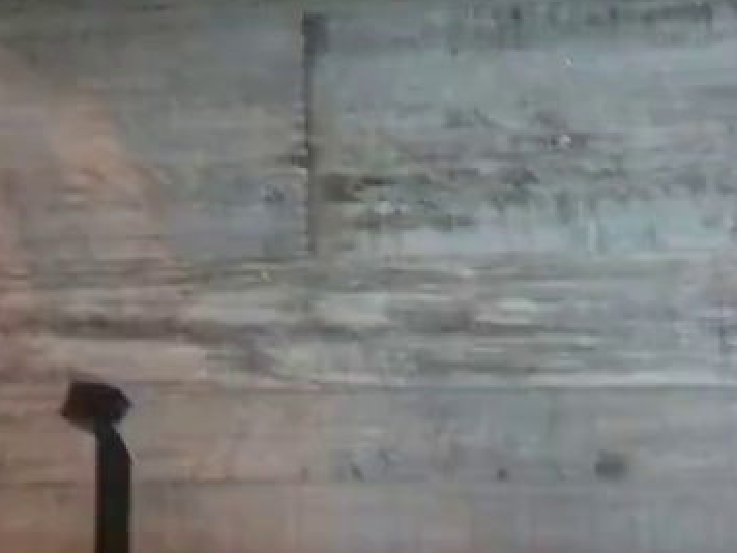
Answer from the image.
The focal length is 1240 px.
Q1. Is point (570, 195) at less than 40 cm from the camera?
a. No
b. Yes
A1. a. No

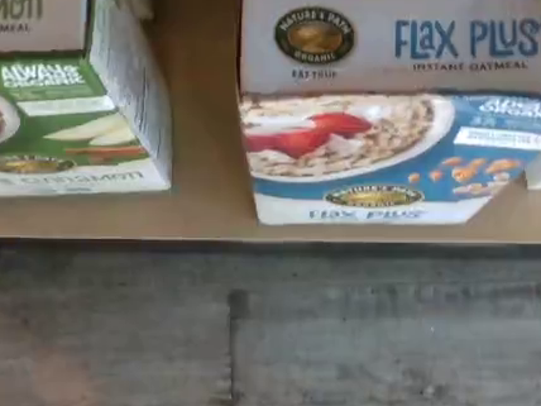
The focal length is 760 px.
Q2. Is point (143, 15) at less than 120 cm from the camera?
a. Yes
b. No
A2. a. Yes

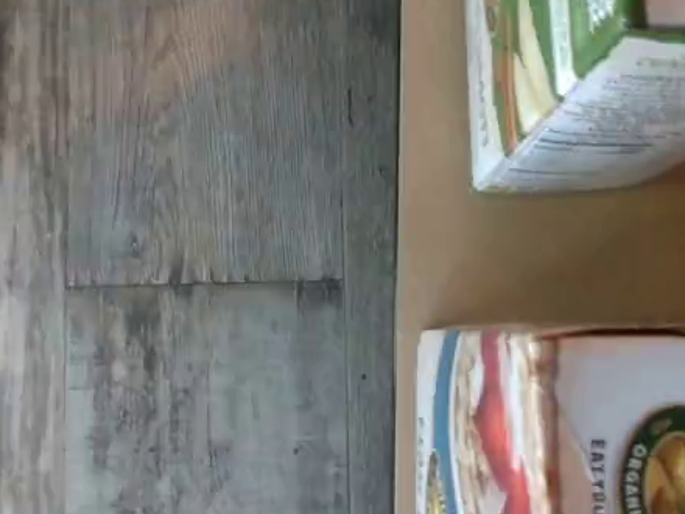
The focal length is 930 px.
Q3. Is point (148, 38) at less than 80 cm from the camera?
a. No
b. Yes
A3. b. Yes

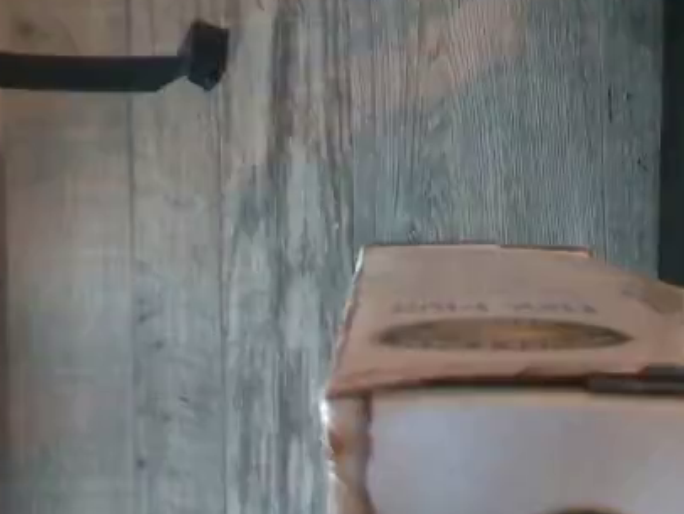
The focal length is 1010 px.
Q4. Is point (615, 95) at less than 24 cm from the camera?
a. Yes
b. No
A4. b. No

